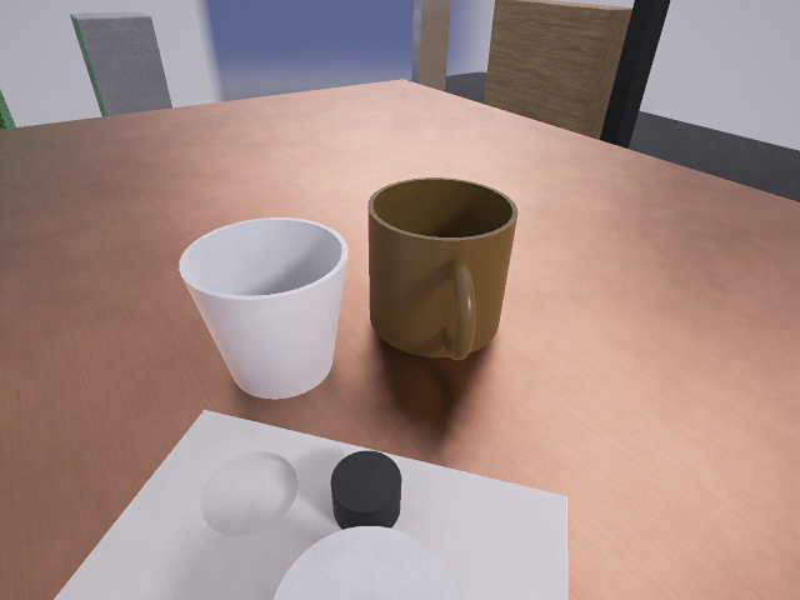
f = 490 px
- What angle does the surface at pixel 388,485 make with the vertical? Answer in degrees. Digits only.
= 90
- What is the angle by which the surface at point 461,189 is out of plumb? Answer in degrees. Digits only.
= 1
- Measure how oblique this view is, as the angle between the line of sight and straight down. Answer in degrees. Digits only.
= 55
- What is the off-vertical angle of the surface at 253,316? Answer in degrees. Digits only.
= 9
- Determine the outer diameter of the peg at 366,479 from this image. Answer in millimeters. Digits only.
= 29
